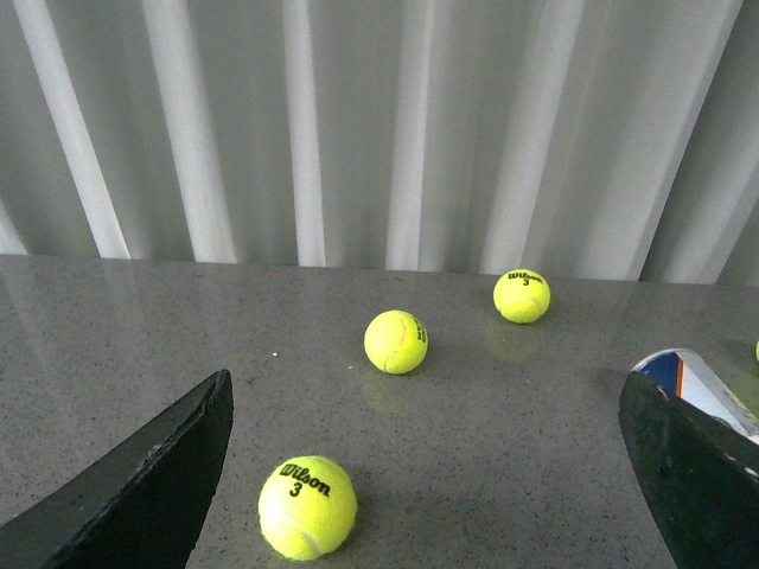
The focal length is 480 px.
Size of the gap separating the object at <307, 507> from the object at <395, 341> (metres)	0.155
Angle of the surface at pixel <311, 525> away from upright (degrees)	35
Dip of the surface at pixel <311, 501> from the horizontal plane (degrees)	34
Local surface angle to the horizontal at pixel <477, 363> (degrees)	0
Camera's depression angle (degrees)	30
